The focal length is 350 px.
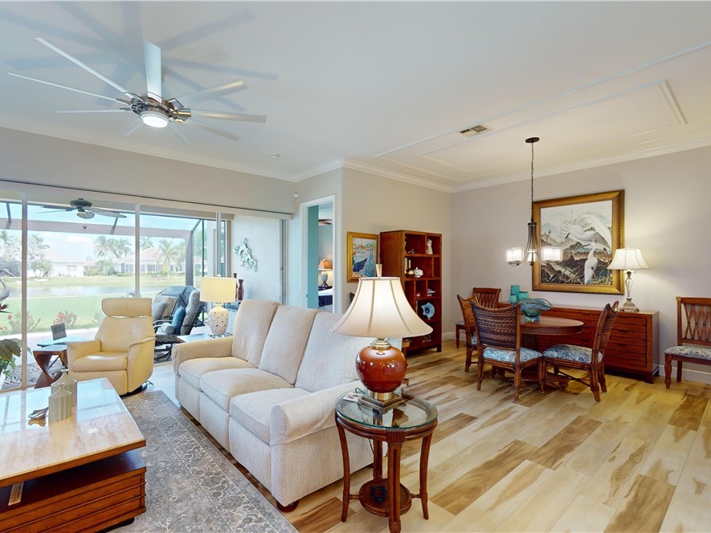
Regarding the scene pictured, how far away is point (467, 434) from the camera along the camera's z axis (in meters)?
2.99

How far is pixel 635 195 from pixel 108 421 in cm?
621

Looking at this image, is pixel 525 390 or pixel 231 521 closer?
pixel 231 521

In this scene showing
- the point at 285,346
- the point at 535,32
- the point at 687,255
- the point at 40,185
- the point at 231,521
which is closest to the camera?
the point at 231,521

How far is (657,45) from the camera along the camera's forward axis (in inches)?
103

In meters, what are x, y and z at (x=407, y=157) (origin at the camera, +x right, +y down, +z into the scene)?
(0.68, -1.50, 4.96)

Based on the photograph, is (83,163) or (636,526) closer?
(636,526)

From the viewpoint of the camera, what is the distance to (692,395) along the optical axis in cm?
409

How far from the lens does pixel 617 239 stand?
5102mm

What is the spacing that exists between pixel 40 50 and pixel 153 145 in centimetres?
184

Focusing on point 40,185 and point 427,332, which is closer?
point 427,332

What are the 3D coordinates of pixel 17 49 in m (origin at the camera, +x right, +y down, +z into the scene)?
(-2.38, -1.52, 2.26)

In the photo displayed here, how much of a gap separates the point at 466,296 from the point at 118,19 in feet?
19.9

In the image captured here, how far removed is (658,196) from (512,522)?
469 cm

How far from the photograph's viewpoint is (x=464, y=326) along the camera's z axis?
184 inches

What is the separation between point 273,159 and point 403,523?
432 centimetres

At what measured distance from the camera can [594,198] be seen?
5.25 m

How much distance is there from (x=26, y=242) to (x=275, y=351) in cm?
316

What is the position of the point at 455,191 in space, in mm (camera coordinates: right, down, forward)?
(1814, -1399, 6818)

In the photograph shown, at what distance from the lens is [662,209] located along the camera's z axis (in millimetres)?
4834

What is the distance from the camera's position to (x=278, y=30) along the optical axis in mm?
2222

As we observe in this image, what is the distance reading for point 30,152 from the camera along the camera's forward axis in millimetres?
3417

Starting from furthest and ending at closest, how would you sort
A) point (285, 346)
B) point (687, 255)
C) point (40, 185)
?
point (687, 255) > point (40, 185) > point (285, 346)
